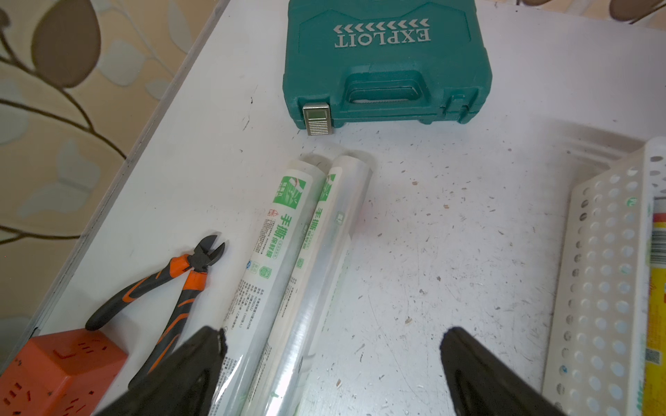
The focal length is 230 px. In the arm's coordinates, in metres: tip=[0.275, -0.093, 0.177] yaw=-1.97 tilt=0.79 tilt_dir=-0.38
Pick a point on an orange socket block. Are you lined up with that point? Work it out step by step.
Orange socket block: at (56, 380)
Going straight down, the gripper lands at: (335, 307)
Gap right in the image ≈ -0.239 m
Gap up in the image ≈ -0.051 m
Image right, in the arm's axes = (cos(yaw), sin(yaw)) = (cos(-1.97), sin(-1.97)) = (-0.389, -0.921)
Image up, in the arm's axes = (-sin(yaw), cos(yaw)) = (0.921, -0.389)
Move = gap right × image right + gap up × image up = -0.239 × (-0.389, -0.921) + (-0.051) × (0.921, -0.389) = (0.046, 0.240) m
Goal = tip + move = (0.275, -0.093) + (0.046, 0.240) = (0.321, 0.147) m
Distance to move = √(0.046² + 0.240²) = 0.244 m
Lined up (within 0.02 m)? 0.244 ≥ 0.02, so no
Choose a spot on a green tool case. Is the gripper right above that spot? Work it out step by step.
Green tool case: at (382, 59)
Going straight down, the gripper lands at: (335, 307)
Gap right in the image ≈ 0.059 m
Gap up in the image ≈ 0.261 m
Image right, in the arm's axes = (cos(yaw), sin(yaw)) = (cos(-1.97), sin(-1.97)) = (-0.389, -0.921)
Image up, in the arm's axes = (-sin(yaw), cos(yaw)) = (0.921, -0.389)
Move = gap right × image right + gap up × image up = 0.059 × (-0.389, -0.921) + 0.261 × (0.921, -0.389) = (0.217, -0.156) m
Goal = tip + move = (0.275, -0.093) + (0.217, -0.156) = (0.492, -0.249) m
Distance to move = √(0.217² + (-0.156)²) = 0.267 m
Lined up (within 0.02 m)? 0.267 ≥ 0.02, so no
